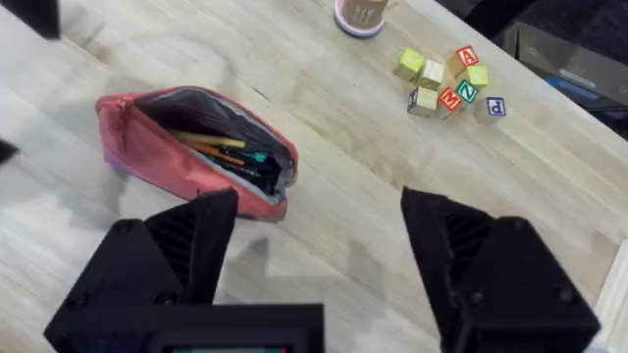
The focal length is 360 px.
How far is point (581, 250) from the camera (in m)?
0.533
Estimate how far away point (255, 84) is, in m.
0.491
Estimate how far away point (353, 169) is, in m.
0.491
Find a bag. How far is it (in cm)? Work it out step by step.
Pixel: (157, 156)
Edges: (96, 111), (296, 177)
Size in the image = sqrt((296 - 96)**2 + (177 - 111)**2) = 211 px
Real size ~ 22.6 cm
Distance from the camera = focal length * real size / size in the image = 360 * 22.6 / 211 = 38.6 cm
